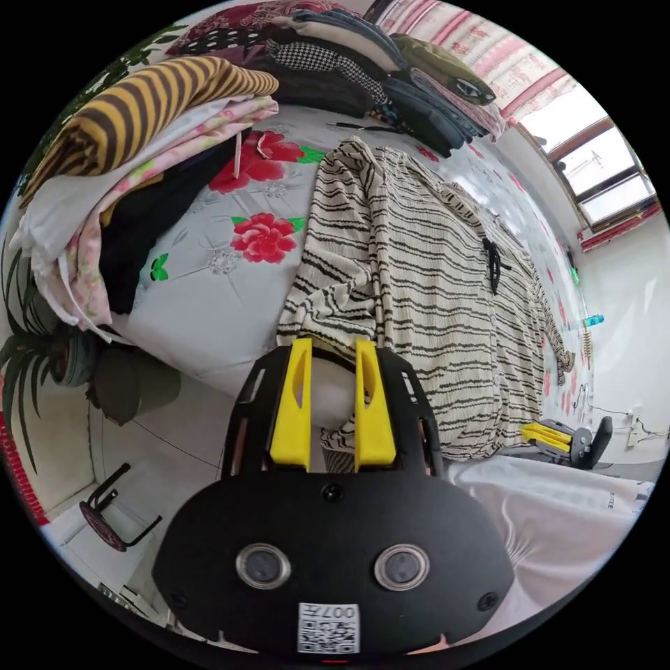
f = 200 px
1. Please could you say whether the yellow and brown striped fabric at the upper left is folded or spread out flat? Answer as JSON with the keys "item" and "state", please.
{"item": "yellow and brown striped fabric", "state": "folded"}
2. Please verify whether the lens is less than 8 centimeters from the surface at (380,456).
Yes.
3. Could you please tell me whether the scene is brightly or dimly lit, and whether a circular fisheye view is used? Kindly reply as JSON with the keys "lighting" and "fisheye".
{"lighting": "bright", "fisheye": true}
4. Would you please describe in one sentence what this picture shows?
A fisheye view shows a black gripper with yellow fingers in front of a patterned garment laid out on a floral-covered surface, with piles of clothes behind it and a window to the right.
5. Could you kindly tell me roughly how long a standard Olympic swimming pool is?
About 50 metres
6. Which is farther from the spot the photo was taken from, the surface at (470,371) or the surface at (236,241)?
The surface at (470,371).
